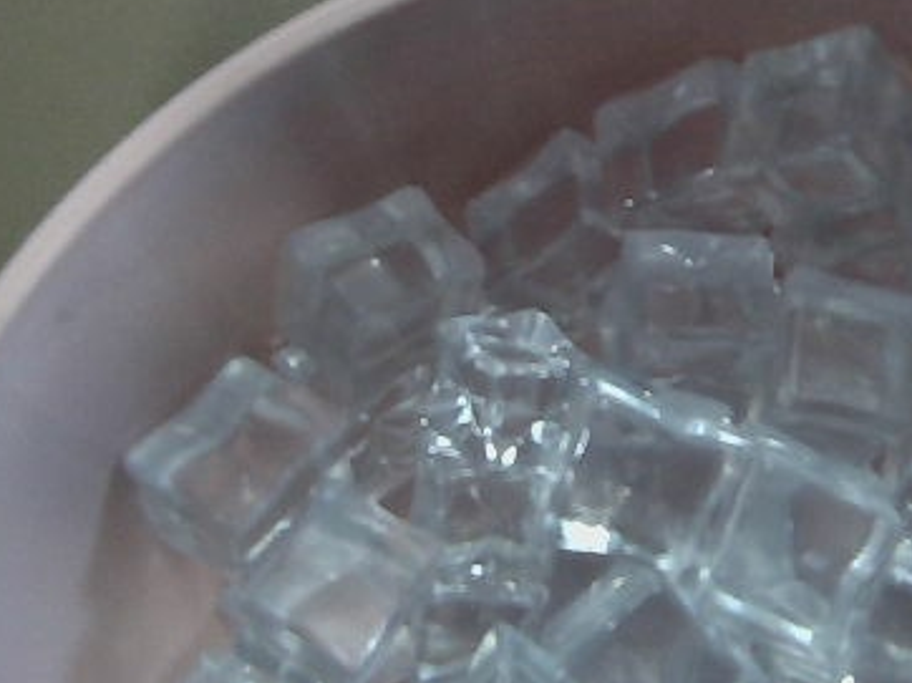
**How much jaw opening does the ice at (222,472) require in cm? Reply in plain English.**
Side to side, the width of the ice at (222,472) is about 2.9 centimeters.

